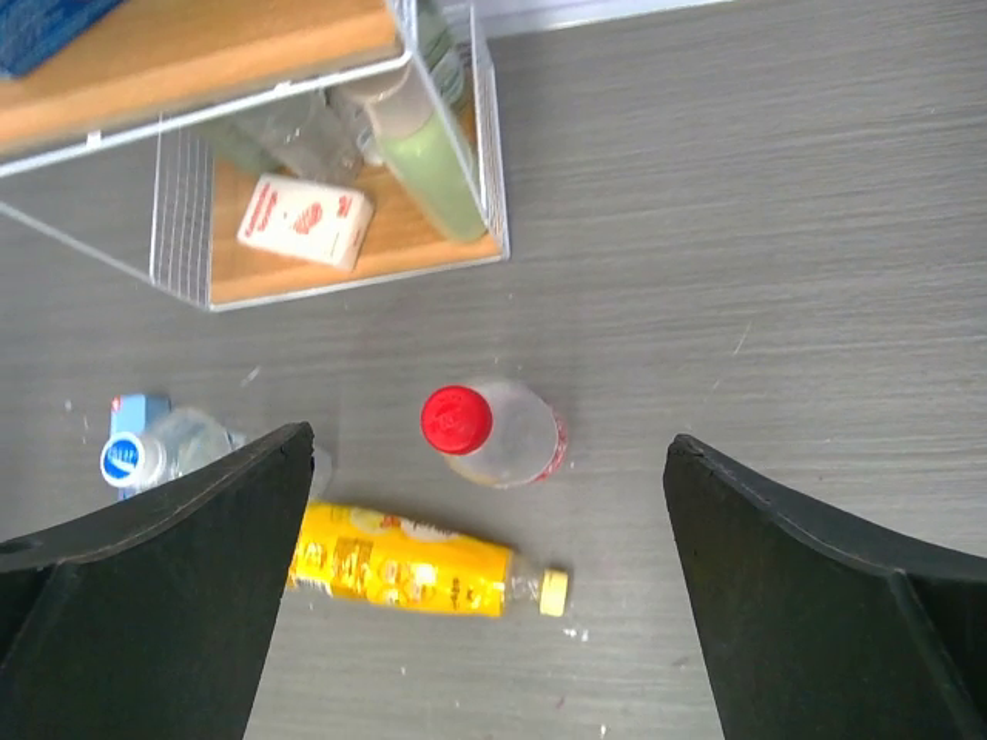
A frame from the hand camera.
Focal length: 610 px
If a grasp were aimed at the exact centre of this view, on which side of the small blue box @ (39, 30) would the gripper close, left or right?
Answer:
right
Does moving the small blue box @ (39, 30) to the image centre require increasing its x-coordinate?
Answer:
yes
